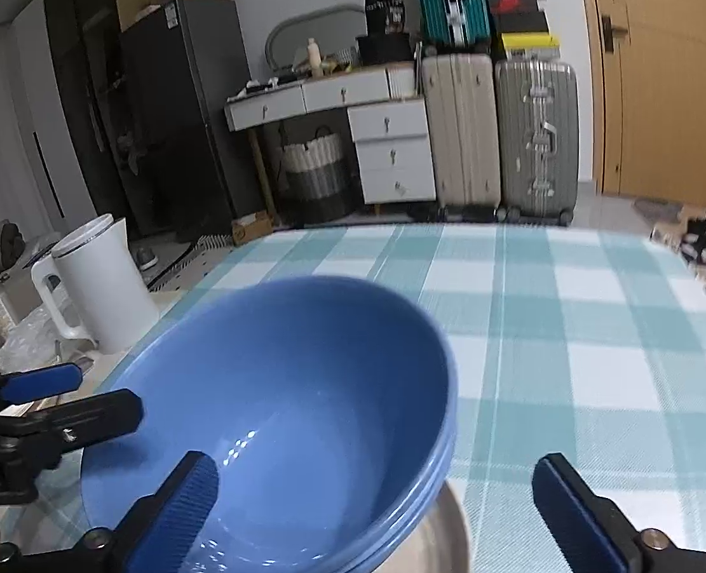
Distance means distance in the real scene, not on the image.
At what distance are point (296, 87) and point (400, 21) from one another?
638 millimetres

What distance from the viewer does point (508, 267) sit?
483mm

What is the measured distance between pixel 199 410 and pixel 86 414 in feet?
0.269

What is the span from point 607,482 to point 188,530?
270 millimetres

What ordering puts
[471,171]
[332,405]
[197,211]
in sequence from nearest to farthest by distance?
[332,405] → [471,171] → [197,211]

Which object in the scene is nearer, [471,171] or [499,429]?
[499,429]

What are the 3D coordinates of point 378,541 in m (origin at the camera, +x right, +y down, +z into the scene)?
(0.007, 0.076, 0.099)

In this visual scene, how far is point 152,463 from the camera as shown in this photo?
179mm

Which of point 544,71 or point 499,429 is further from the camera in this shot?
point 544,71

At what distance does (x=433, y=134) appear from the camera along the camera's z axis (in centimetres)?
180.4

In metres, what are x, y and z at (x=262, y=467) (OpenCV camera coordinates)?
(-0.053, 0.100, 0.197)

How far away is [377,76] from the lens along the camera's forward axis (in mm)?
1726

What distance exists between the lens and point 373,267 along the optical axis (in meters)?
0.543

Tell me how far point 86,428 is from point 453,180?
6.450 feet

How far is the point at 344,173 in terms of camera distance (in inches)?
85.85

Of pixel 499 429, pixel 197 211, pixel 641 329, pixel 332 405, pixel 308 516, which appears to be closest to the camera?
pixel 308 516

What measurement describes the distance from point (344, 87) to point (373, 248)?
1536 millimetres

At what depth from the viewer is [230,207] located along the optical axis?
89.72 inches

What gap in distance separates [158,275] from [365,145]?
4.564 ft

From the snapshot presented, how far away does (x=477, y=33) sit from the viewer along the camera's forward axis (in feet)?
4.928

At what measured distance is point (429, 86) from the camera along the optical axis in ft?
5.459

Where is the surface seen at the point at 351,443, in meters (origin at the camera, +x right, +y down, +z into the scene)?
(-0.001, 0.082, 0.193)
